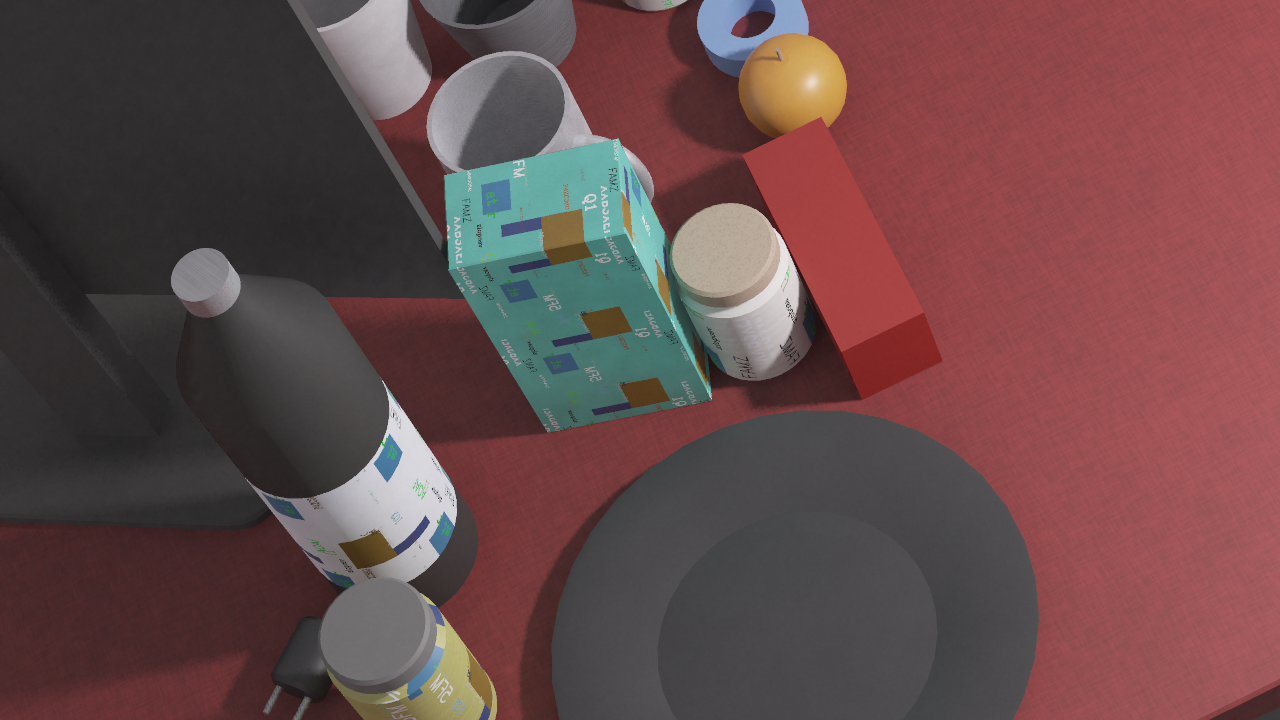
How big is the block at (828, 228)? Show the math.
Real size ≈ 15.6 cm
Edge pixels: (782, 136), (904, 379)
Apparent size = √((904 - 782)² + (379 - 136)²) = 272 px
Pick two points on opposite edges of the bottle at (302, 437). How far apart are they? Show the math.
Real size ≈ 8.6 cm
Edge pixels: (245, 477), (382, 382)
Apparent size = √((382 - 245)² + (477 - 382)²) = 167 px
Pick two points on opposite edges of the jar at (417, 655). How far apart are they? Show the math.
Real size ≈ 6.5 cm
Edge pixels: (352, 705), (453, 629)
Apparent size = √((453 - 352)² + (705 - 629)²) = 126 px
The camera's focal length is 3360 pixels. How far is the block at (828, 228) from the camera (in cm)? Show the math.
Depth = focal length · real size / apparent size = 3360 · 15.6 / 272 = 192.7 cm
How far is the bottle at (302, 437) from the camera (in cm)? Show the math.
Depth = focal length · real size / apparent size = 3360 · 8.6 / 167 = 173.0 cm
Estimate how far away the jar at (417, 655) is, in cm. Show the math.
Depth = focal length · real size / apparent size = 3360 · 6.5 / 126 = 173.3 cm
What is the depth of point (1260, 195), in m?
1.85
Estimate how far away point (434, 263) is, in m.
1.77
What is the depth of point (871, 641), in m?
1.78
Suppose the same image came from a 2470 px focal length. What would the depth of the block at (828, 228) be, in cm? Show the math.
Depth = focal length · real size / apparent size = 2470 · 15.6 / 272 = 141.7 cm
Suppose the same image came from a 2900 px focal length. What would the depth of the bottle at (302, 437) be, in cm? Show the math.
Depth = focal length · real size / apparent size = 2900 · 8.6 / 167 = 149.3 cm
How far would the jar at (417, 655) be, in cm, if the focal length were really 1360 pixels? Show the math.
Depth = focal length · real size / apparent size = 1360 · 6.5 / 126 = 70.2 cm
